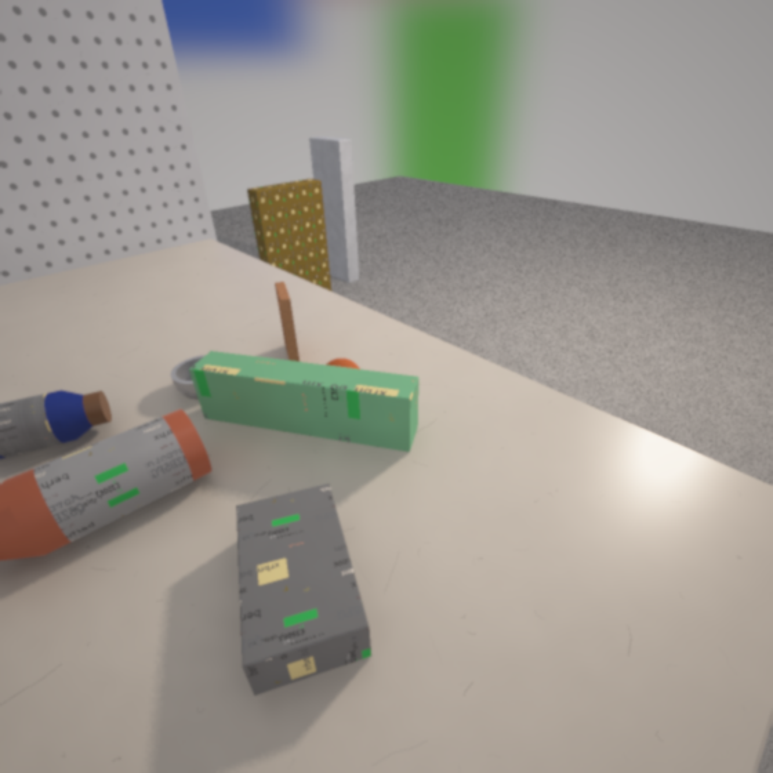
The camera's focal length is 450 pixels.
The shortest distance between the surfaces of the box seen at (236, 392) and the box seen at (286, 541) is 0.077 metres.
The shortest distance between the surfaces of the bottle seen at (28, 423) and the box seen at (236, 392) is 0.079 metres.
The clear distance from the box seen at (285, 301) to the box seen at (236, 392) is 0.073 metres.
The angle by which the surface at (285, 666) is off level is 90°.
